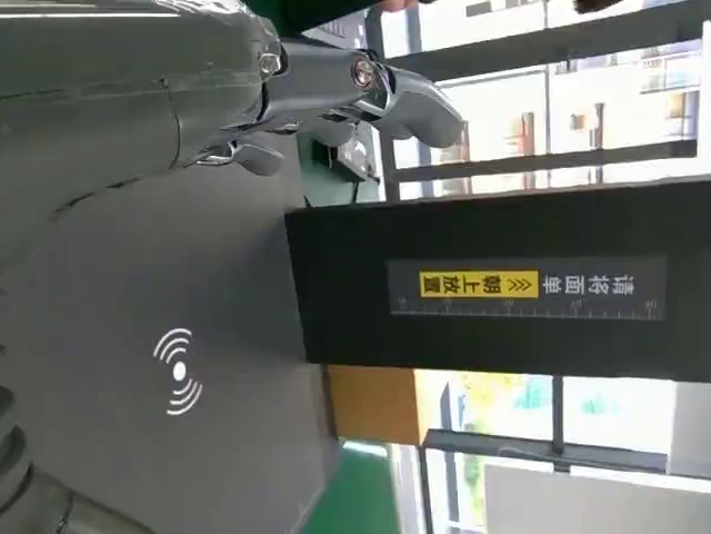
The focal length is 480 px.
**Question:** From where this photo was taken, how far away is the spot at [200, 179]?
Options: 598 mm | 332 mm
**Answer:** 332 mm

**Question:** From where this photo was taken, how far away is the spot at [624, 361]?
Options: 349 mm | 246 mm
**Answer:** 349 mm

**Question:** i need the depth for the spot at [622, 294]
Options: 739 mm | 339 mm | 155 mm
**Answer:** 339 mm

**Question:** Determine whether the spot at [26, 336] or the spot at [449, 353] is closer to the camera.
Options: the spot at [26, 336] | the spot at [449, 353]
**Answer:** the spot at [26, 336]

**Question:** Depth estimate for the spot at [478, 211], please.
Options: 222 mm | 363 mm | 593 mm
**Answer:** 363 mm

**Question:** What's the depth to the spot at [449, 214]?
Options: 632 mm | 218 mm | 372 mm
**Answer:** 372 mm

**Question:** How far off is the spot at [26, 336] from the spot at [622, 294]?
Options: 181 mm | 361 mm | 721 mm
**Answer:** 361 mm

